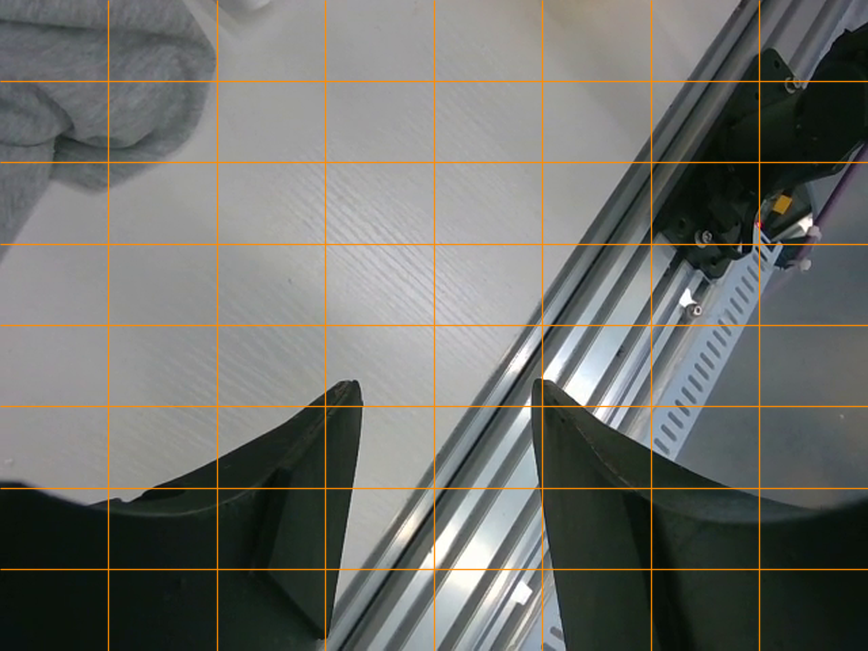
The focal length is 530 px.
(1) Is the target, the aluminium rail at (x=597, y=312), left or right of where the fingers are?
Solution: Right
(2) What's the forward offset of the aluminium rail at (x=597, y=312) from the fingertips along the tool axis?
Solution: Approx. 160 mm
